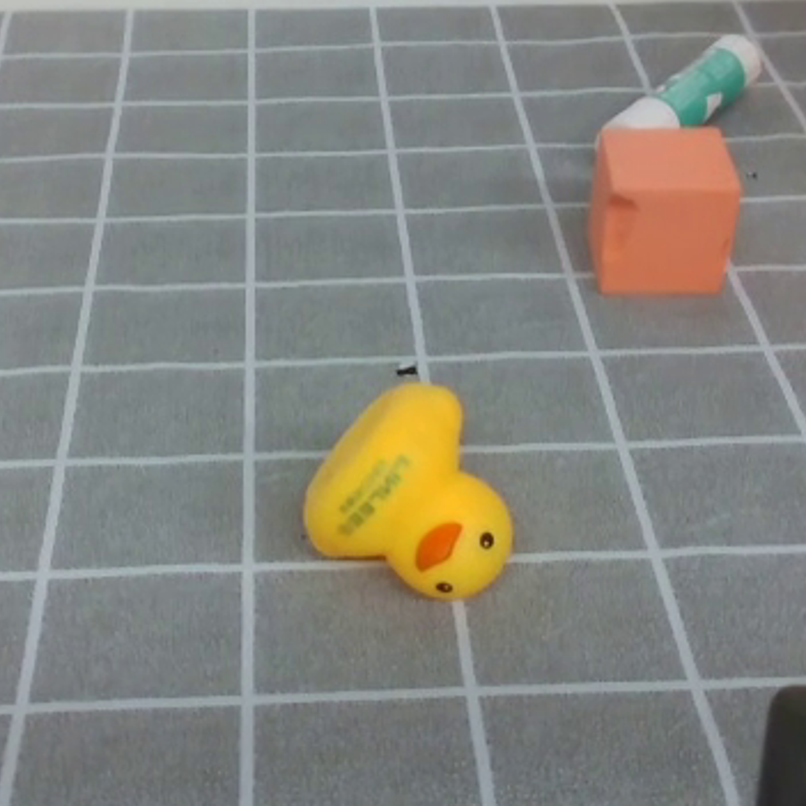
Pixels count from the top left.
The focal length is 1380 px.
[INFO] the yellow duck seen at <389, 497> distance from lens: 31.3 centimeters
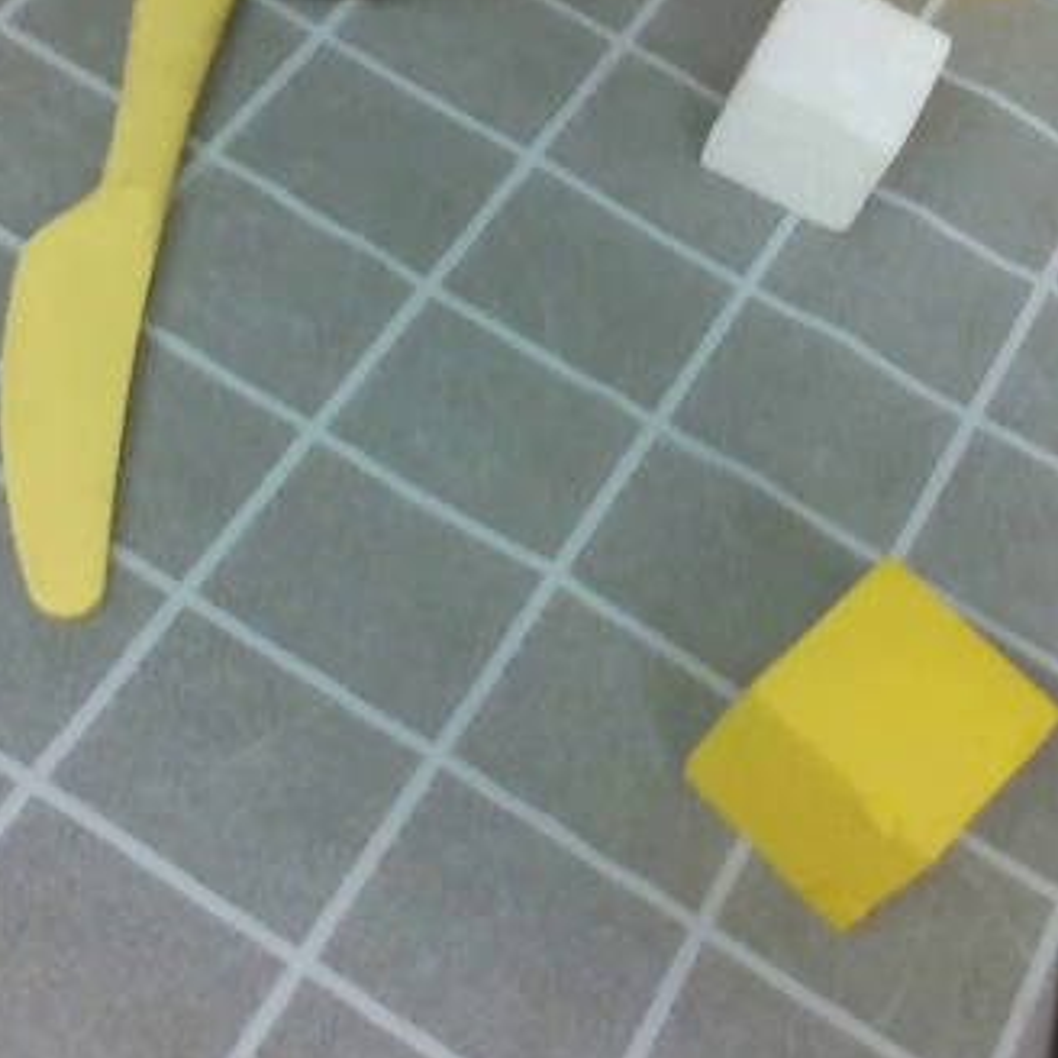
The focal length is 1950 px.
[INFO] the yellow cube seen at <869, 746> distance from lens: 28.0 centimeters
